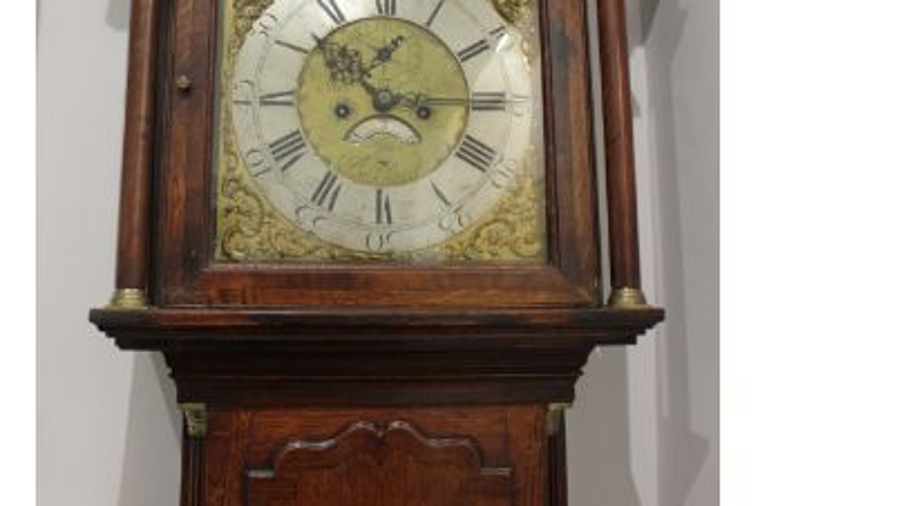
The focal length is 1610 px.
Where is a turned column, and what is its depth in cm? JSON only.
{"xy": [141, 99], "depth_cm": 150.8}
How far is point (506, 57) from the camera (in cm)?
157.2
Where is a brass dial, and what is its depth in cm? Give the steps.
Location: (383, 101)
Opposite edges: (302, 68), (461, 135)
Size in the image = √((461 - 302)² + (135 - 68)²) = 173 px
Actual size ≈ 16.6 cm
Depth = focal length × actual size / size in the image = 1610 × 16.6 / 173 = 154.5 cm
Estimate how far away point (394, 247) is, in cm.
152.1
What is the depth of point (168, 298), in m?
1.479
